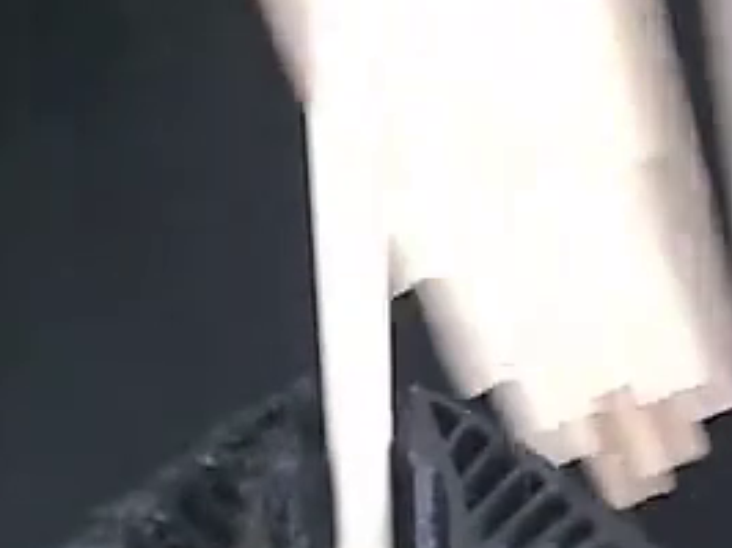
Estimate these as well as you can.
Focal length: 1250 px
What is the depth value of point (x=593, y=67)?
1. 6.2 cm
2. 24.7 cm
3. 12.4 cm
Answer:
2.
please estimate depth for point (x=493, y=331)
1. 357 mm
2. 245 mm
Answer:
2.
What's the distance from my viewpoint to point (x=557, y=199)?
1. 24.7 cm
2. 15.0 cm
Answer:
1.
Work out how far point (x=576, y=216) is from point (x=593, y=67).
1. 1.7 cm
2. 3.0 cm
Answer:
2.
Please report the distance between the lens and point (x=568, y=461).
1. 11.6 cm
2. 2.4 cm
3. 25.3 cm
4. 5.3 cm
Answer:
3.
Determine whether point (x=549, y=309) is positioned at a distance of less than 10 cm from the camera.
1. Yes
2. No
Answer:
2.
